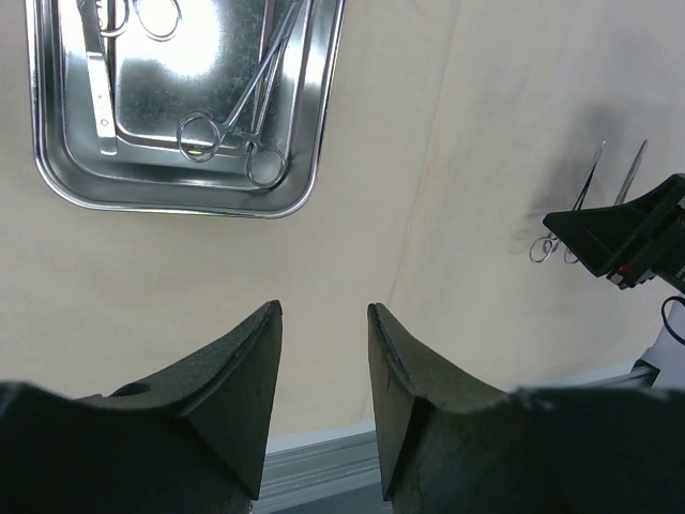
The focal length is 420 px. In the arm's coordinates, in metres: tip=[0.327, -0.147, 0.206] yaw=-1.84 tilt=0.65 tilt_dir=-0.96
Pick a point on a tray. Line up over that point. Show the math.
Tray: pixel (198, 70)
Spot straight below the gripper: (237, 207)
Offset right in the picture ~ -0.009 m
Offset up in the picture ~ 0.083 m
Picture right, in the arm's axes = (cos(yaw), sin(yaw)) = (cos(-1.84), sin(-1.84)) = (-0.266, -0.964)
Picture up, in the arm's axes = (-sin(yaw), cos(yaw)) = (0.964, -0.266)
Move = offset right * picture right + offset up * picture up = -0.009 * (-0.266, -0.964) + 0.083 * (0.964, -0.266) = (0.082, -0.013) m
Target = tip + move = (0.327, -0.147) + (0.082, -0.013) = (0.409, -0.160) m
Length of the move = sqrt(0.082**2 + (-0.013)**2) = 0.083 m
Already lined up (within 0.02 m)? 0.083 >= 0.02, so no
